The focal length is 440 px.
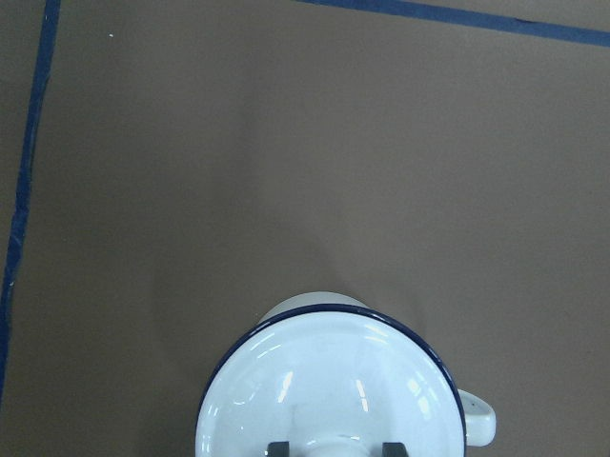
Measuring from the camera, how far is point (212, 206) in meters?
0.282

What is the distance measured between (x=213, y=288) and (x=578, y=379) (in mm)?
240

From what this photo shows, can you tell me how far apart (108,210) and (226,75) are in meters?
0.115

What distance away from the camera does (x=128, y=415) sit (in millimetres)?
281

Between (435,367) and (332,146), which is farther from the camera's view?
(332,146)

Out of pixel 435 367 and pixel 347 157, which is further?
pixel 347 157

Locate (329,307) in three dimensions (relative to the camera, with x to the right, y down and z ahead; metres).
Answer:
(0.009, 0.030, 0.170)

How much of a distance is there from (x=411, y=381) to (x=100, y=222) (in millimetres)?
216

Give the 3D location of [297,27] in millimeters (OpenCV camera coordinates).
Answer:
(-5, -130, 283)

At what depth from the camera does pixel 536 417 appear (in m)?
0.281

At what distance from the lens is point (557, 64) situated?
283mm

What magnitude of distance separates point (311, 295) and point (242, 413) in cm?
12.1

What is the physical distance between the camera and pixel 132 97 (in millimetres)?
283

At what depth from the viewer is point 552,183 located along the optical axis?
0.282 meters

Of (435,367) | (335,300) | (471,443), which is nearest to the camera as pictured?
(435,367)

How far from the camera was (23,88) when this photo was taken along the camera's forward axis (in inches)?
11.13

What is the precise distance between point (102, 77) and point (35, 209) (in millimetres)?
95

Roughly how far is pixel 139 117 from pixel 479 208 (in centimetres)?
22.5

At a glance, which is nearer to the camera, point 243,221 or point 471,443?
point 471,443

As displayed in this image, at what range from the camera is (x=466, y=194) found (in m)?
0.282

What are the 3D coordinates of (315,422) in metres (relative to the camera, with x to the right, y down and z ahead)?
(0.004, 0.069, 0.159)

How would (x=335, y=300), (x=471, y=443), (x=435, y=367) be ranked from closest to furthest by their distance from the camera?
1. (x=435, y=367)
2. (x=471, y=443)
3. (x=335, y=300)

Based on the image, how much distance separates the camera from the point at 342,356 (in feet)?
0.532
